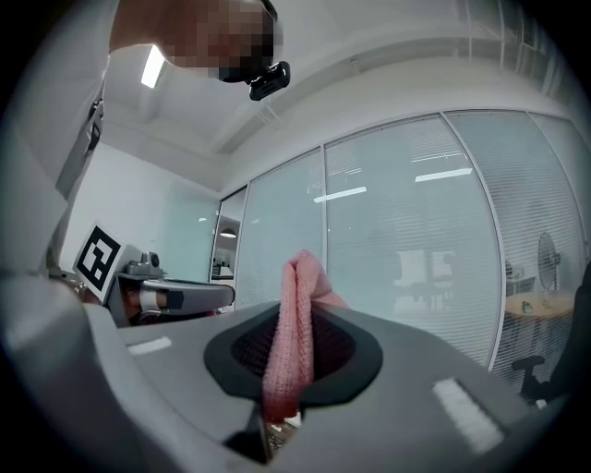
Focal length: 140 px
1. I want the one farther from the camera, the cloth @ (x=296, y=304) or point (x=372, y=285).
point (x=372, y=285)
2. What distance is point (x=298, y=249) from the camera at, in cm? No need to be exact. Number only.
112
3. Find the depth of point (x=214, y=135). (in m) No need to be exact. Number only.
2.27
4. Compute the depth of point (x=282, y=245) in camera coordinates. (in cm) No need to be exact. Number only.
125
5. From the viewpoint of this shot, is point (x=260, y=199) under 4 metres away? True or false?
True
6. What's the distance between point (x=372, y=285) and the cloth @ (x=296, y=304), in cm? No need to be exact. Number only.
81
